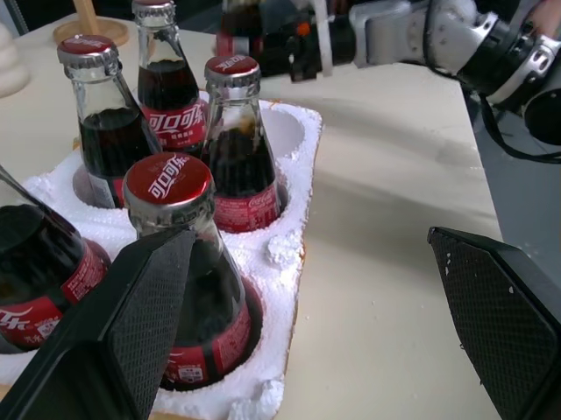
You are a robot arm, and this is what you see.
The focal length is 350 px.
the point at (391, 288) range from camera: 0.295 metres.
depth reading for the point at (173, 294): 0.086 metres.
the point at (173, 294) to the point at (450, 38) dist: 0.308 metres.
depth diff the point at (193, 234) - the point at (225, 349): -0.040 metres.
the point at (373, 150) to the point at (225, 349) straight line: 0.349 metres.
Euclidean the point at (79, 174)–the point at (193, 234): 0.169 metres.
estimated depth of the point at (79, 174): 0.238 metres.
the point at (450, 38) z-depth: 0.284 metres.
